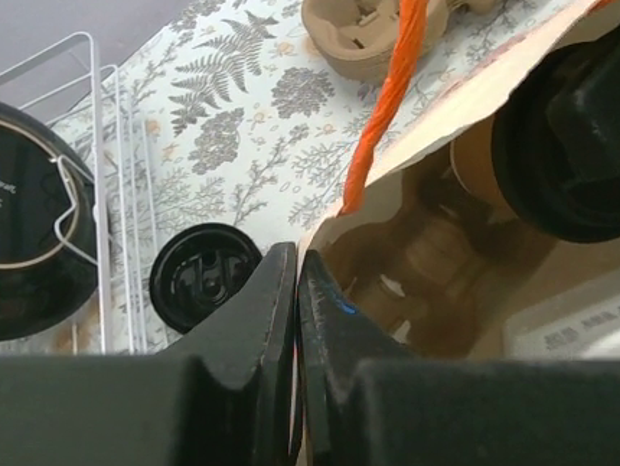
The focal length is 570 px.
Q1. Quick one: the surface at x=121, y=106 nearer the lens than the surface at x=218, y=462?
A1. no

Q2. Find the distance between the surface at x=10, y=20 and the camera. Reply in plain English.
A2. Close to 53.8cm.

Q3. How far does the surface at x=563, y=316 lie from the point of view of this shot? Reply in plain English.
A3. Estimated at 11.8cm.

